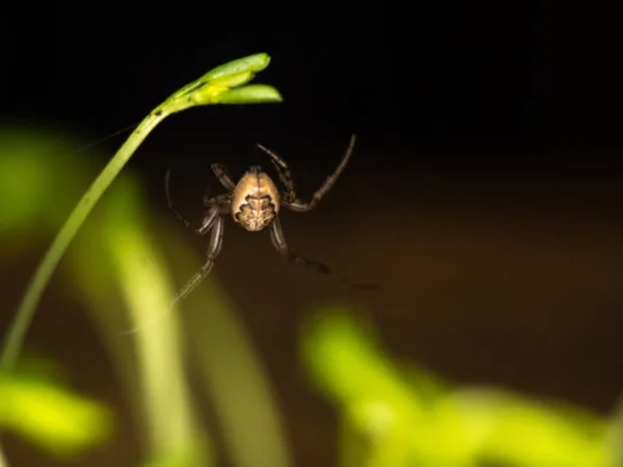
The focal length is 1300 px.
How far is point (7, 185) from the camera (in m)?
0.11
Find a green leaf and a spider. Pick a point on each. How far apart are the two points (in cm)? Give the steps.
Green leaf: at (249, 94), depth ≈ 8.1 cm
Spider: at (256, 212), depth ≈ 10.8 cm
Difference in the image plane ≈ 0.7 cm
Depth difference = 10.8 − 8.1 = 2.7 cm
Straight-line distance = √(difference in the image plane² + depth difference²) = √(0.7² + 2.7²) = 2.8 cm
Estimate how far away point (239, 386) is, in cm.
13.2
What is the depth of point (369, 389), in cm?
10.4
